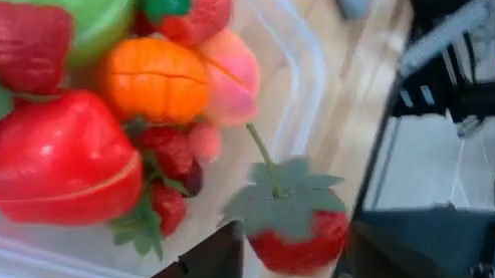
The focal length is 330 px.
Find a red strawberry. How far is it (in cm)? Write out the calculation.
Location: (169, 206)
Edges: (161, 182), (177, 227)
Apparent size = √((177 - 161)² + (227 - 182)²) = 48 px
Real size ≈ 2.6 cm
Depth = focal length · real size / apparent size = 330 · 2.6 / 48 = 17.9 cm
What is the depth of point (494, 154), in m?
3.955
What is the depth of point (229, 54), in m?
0.178
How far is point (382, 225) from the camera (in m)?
0.455
